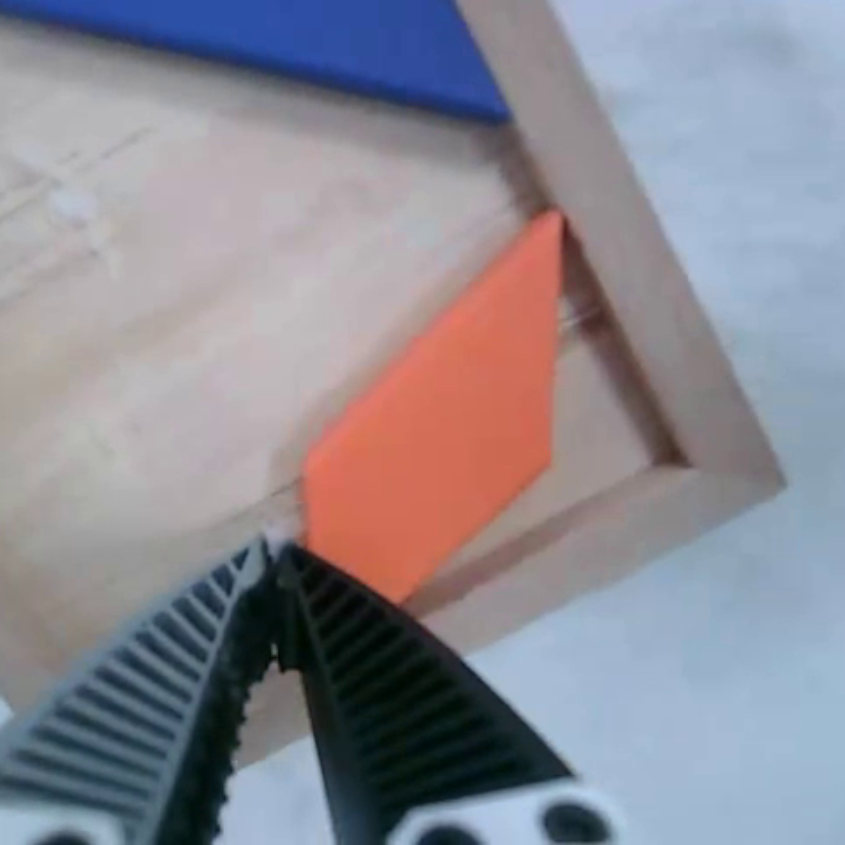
I'm wondering how far the square wooden tray at pixel (x=666, y=333) is from the orange parallelogram at pixel (x=437, y=433).
a. 7 cm b. 15 cm c. 3 cm d. 31 cm
Answer: c. 3 cm
Where along the depth axis is the square wooden tray, counting from the camera?
a. 48 cm b. 11 cm c. 23 cm d. 5 cm
Answer: b. 11 cm
If I'm looking through this camera, how far away is the orange parallelogram?
a. 6 cm b. 3 cm c. 1 cm d. 11 cm
Answer: d. 11 cm
